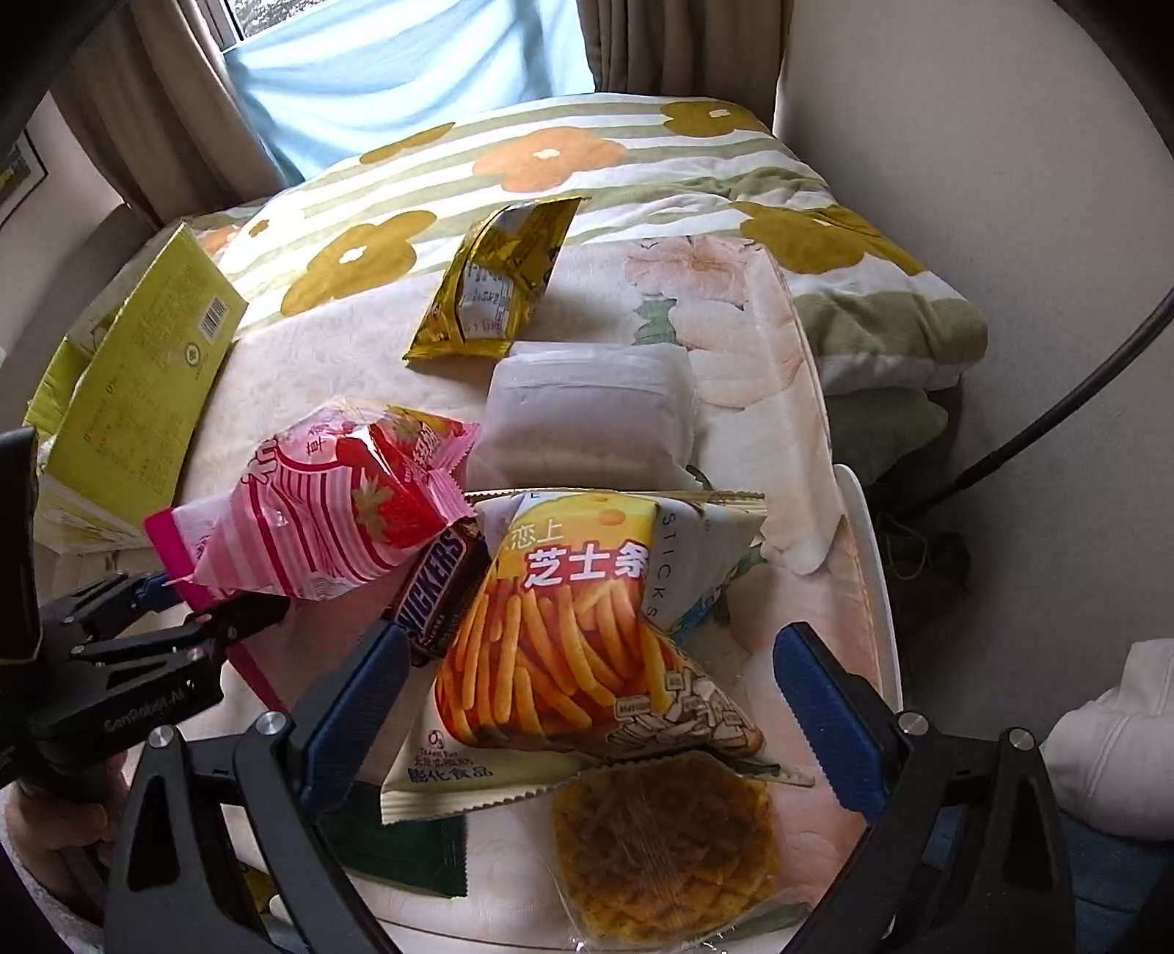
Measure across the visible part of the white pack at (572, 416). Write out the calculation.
Actual size ≈ 9.1 cm
Opposite edges: (483, 416), (696, 416)
Size in pixels = 696 − 483 = 213 px
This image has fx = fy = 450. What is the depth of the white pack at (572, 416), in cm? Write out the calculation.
Distance = focal length × actual size / size in pixels = 450 × 9.1 / 213 = 19.2 cm
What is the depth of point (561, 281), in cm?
25.5
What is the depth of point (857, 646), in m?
0.137
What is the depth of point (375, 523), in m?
0.123
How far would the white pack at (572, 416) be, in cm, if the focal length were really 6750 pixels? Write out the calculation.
Distance = focal length × actual size / size in pixels = 6750 × 9.1 / 213 = 288.4 cm
